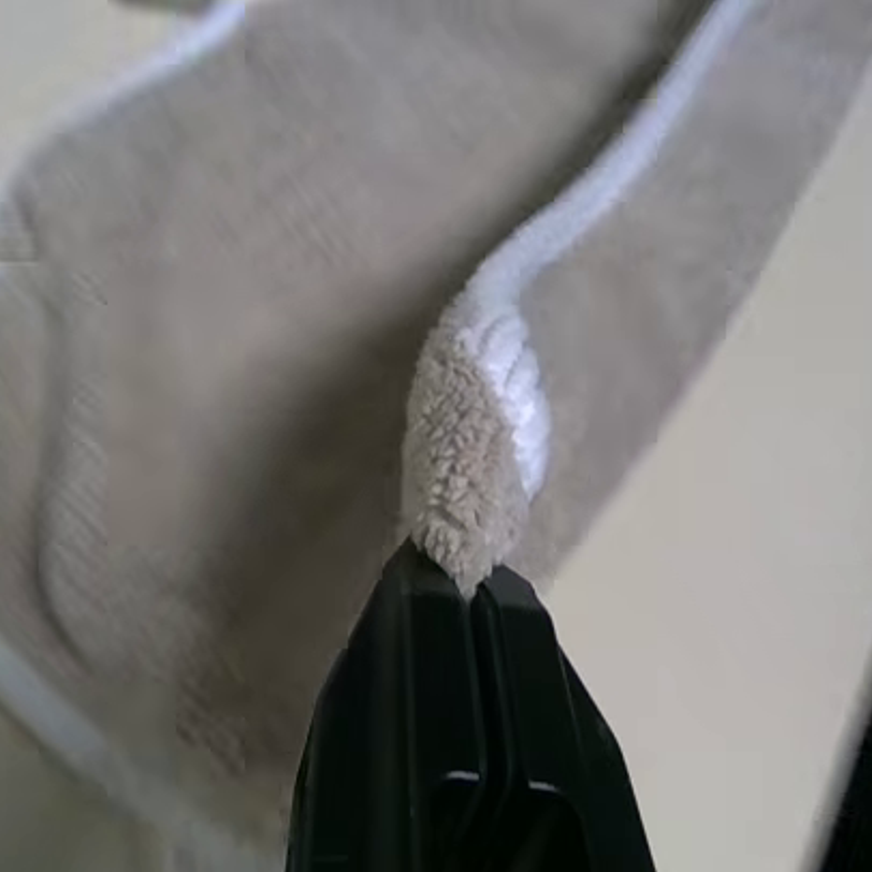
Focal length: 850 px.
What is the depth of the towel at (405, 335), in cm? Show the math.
Real size: about 16.1 cm
Endpoints: (109, 98), (607, 497)
Size in the image = sqrt((607 - 109)^2 + (497 - 98)^2) = 638 px
Distance = focal length * real size / size in the image = 850 * 16.1 / 638 = 21.4 cm
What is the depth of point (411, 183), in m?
0.227
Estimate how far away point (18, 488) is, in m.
0.177
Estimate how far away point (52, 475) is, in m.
0.180
